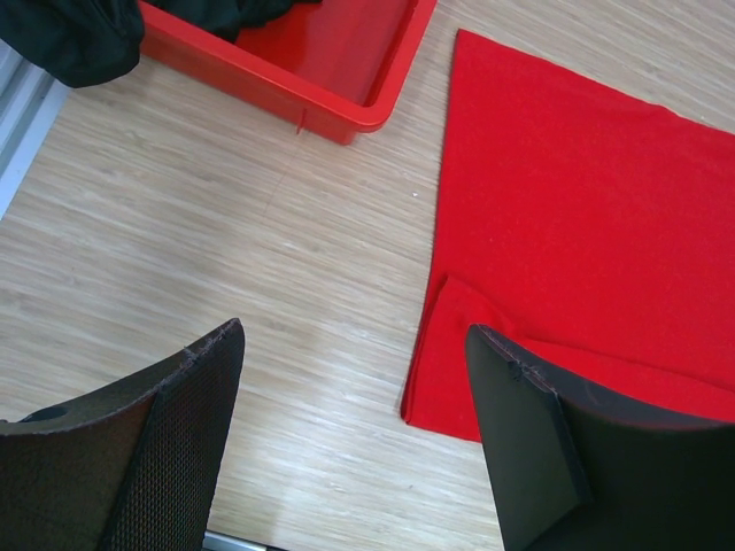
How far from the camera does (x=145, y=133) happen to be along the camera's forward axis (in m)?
0.35

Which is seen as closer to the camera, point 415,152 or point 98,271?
point 98,271

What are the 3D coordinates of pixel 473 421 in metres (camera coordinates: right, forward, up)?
(0.087, 0.371, -0.119)

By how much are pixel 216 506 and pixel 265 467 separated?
0.140 feet

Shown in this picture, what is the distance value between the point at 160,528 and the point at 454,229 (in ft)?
1.12

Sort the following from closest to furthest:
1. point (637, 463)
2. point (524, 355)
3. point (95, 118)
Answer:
point (637, 463)
point (524, 355)
point (95, 118)

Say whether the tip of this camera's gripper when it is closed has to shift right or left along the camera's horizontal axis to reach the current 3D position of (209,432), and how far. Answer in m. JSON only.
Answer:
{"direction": "left", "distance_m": 0.036}

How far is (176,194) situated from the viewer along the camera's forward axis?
1.137ft

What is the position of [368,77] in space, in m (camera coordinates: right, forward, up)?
(0.000, 0.390, 0.174)

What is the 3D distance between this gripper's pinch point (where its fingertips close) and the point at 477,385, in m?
0.04

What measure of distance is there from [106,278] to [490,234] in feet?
1.02

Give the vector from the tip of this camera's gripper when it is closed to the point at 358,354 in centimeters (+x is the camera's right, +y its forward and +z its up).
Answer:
(-0.4, 21.1, -4.2)

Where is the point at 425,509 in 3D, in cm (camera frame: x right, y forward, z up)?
(4.5, 35.6, -18.4)

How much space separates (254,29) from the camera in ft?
1.22

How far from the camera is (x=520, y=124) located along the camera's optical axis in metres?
0.42

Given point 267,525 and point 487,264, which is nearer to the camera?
point 267,525

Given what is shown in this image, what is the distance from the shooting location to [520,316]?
39.4 cm

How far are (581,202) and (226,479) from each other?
38.9 cm

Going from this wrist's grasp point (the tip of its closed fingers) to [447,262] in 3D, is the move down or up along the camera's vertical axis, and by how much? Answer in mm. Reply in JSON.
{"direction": "up", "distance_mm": 32}

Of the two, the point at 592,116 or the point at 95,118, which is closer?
the point at 95,118

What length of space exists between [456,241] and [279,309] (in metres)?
0.16

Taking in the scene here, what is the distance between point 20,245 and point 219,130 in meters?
0.17

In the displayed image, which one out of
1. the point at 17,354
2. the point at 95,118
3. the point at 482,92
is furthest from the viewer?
the point at 482,92

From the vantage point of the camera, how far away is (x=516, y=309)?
0.39 meters

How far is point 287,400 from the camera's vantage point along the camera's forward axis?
34.4 cm

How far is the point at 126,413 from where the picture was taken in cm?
7.4

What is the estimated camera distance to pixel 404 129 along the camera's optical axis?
15.66 inches
